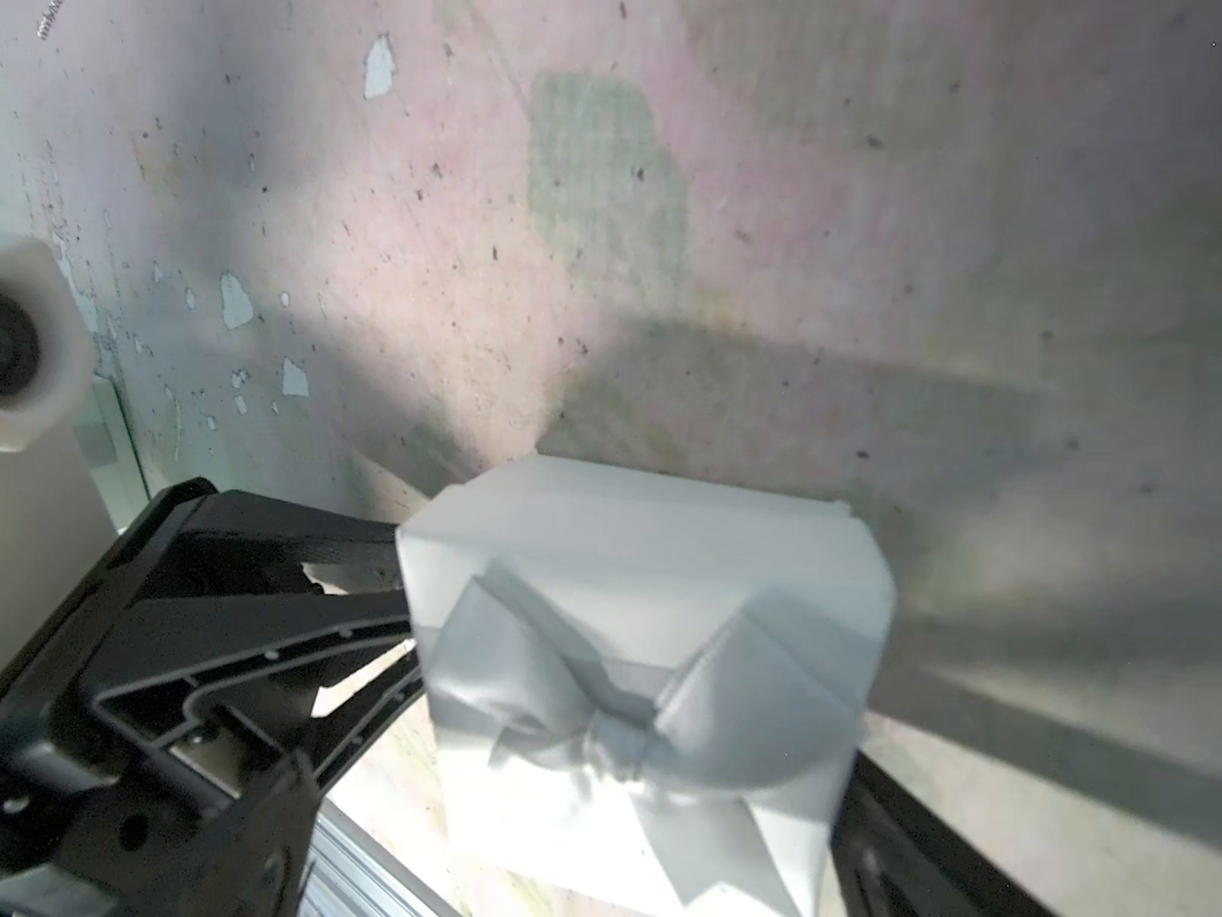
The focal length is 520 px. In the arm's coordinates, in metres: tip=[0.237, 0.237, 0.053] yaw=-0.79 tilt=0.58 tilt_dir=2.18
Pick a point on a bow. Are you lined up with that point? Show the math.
Bow: pixel (606, 720)
Spot straight below the gripper: (559, 769)
Error right in the image ≈ 0.010 m
Error up in the image ≈ 0.017 m
Image right, in the arm's axes = (cos(yaw), sin(yaw)) = (cos(-0.79), sin(-0.79)) = (0.704, -0.710)
Image up, in the arm's axes = (-sin(yaw), cos(yaw)) = (0.710, 0.704)
Move = error right · image right + error up · image up = 0.010 · (0.704, -0.710) + 0.017 · (0.710, 0.704) = (0.019, 0.005) m
New position = tip + move = (0.237, 0.237) + (0.019, 0.005) = (0.256, 0.242) m
Distance to move = √(0.019² + 0.005²) = 0.01965 m
Lined up (within 0.02 m)? 0.01965 < 0.02, so yes
